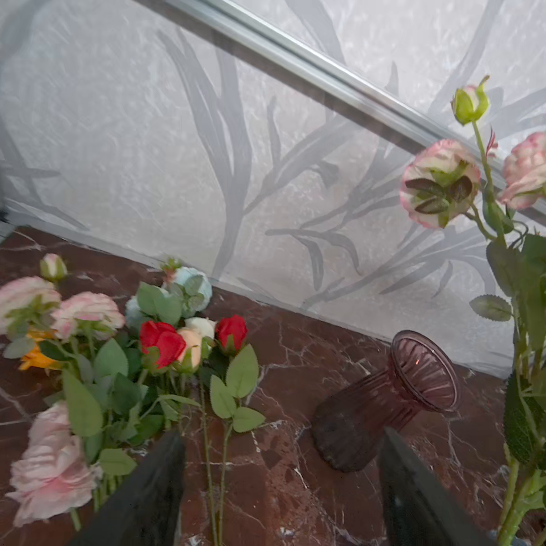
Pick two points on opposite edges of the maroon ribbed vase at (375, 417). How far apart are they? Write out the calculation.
True span ≈ 22.1 cm
Opposite edges: (327, 462), (445, 354)
Span in the image = √((445 - 327)² + (462 - 354)²) = 160 px
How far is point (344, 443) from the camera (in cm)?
42.2
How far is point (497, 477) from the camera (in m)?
0.581
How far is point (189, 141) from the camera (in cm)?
46.4
